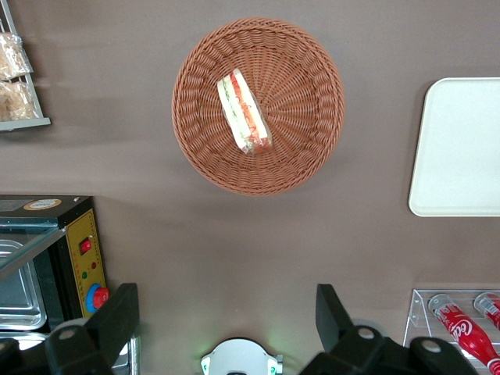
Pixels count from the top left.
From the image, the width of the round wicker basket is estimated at 29 centimeters.
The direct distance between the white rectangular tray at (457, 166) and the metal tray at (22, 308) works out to 90 centimeters.
